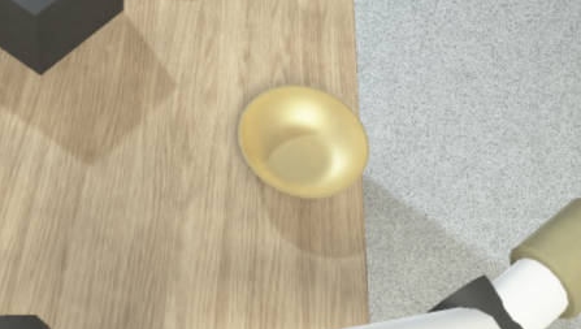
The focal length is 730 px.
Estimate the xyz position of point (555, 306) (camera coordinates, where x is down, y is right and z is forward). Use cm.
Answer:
(10.6, 19.9, 54.3)

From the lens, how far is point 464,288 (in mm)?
528

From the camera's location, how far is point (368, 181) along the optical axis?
1838 millimetres

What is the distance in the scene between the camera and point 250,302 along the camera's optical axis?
0.639m

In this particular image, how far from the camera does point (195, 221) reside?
0.668 metres

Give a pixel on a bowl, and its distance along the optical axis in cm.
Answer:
[303,142], 73.5 cm

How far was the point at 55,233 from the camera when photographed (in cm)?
63.5

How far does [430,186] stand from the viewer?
1871 millimetres

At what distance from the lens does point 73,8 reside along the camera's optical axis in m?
0.689

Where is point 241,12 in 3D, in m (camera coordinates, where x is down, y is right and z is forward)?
(-0.172, -0.055, 0.815)

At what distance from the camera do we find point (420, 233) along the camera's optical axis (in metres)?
1.790
